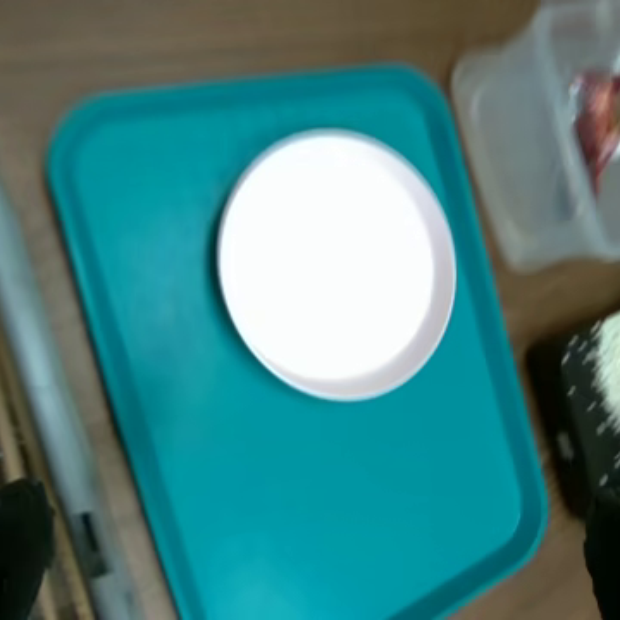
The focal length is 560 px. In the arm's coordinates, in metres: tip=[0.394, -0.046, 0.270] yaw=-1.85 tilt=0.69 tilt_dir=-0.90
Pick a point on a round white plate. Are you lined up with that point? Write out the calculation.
Round white plate: at (333, 241)
Spot straight below the gripper: (129, 400)
Offset right in the picture ~ 0.136 m
Offset up in the picture ~ 0.112 m
Picture right, in the arm's axes = (cos(yaw), sin(yaw)) = (cos(-1.85), sin(-1.85)) = (-0.276, -0.961)
Picture up, in the arm's axes = (-sin(yaw), cos(yaw)) = (0.961, -0.276)
Move = offset right * picture right + offset up * picture up = 0.136 * (-0.276, -0.961) + 0.112 * (0.961, -0.276) = (0.070, -0.162) m
Goal = tip + move = (0.394, -0.046) + (0.070, -0.162) = (0.464, -0.208) m
Length of the move = sqrt(0.070**2 + (-0.162)**2) = 0.176 m
Lined up (within 0.02 m)? 0.176 >= 0.02, so no
